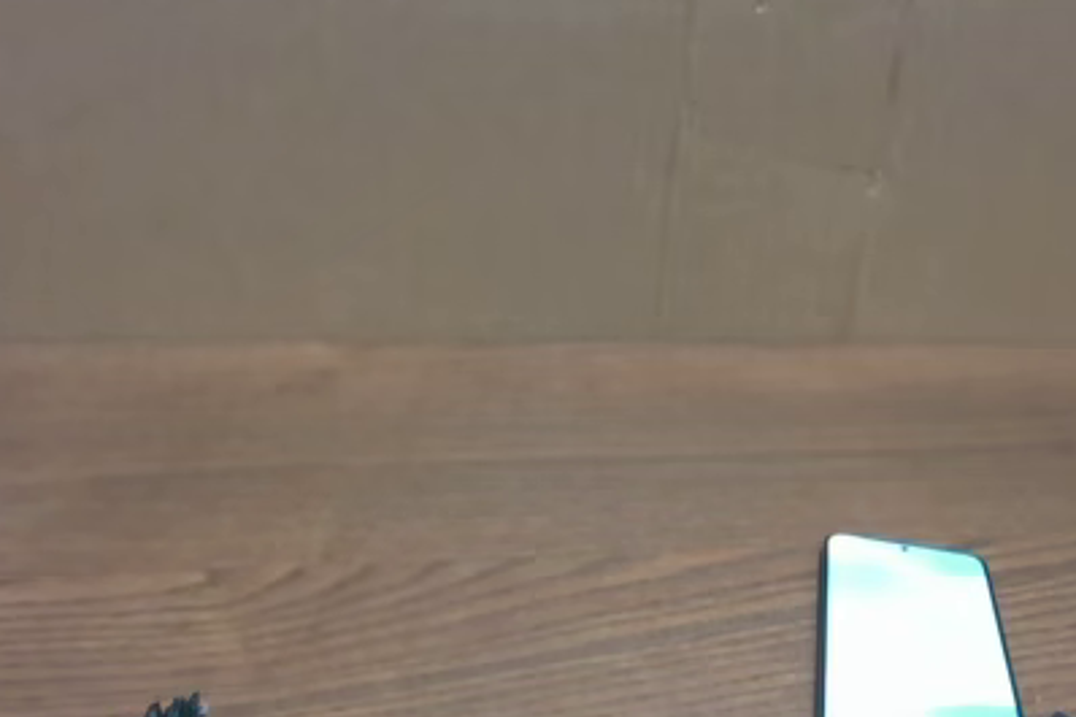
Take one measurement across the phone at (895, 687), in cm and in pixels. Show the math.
Physical size: about 7.5 cm
Edges: (817, 684), (1014, 692)
Size in pixels = sqrt((1014 - 817)^2 + (692 - 684)^2) = 197 px
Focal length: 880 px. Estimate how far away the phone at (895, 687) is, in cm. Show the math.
Distance = focal length * physical size / size in pixels = 880 * 7.5 / 197 = 33.5 cm
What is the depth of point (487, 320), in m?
0.608
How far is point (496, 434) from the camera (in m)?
0.497
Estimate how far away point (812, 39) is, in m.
0.553
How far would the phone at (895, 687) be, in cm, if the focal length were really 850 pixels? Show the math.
Distance = focal length * physical size / size in pixels = 850 * 7.5 / 197 = 32.4 cm
